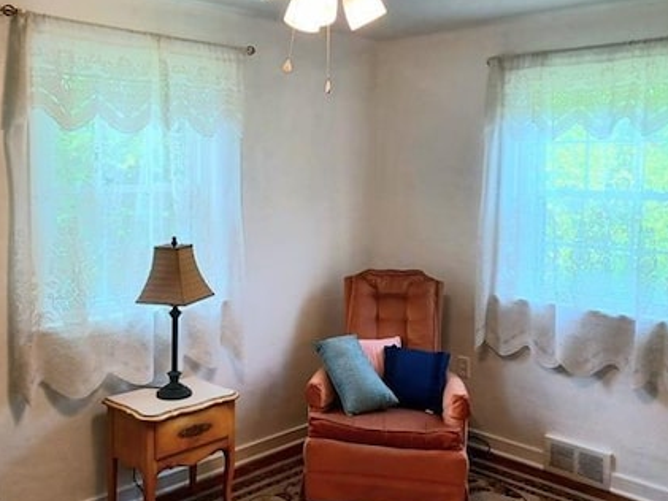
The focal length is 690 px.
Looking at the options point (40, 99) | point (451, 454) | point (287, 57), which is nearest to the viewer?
point (40, 99)

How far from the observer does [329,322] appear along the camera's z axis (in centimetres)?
426

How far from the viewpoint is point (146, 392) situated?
3.07 metres

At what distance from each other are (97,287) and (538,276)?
2.24 metres

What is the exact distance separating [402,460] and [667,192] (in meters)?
1.73

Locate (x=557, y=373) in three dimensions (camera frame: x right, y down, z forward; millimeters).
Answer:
(1165, 641, 3768)

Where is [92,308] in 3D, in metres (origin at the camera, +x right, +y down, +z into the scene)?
(-1.06, 0.26, 2.96)

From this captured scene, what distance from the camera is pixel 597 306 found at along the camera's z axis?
11.6ft

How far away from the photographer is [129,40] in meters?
2.98

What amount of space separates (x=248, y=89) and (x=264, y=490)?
206 cm

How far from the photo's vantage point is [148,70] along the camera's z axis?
305cm

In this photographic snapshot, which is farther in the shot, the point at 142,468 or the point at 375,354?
the point at 375,354

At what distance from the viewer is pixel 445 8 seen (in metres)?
3.47

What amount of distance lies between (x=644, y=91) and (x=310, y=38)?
5.83 feet

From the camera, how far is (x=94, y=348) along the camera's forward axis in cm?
296

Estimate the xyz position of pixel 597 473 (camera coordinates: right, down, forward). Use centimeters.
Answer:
(130, 111, 363)

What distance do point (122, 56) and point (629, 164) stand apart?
2418 mm

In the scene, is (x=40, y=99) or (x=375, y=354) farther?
(x=375, y=354)

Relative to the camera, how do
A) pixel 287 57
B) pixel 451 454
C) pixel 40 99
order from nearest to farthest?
pixel 40 99
pixel 451 454
pixel 287 57

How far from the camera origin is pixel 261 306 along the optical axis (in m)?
3.81

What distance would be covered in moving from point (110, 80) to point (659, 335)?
2771 mm

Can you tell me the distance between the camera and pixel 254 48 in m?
3.60

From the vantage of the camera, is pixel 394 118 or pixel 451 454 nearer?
pixel 451 454
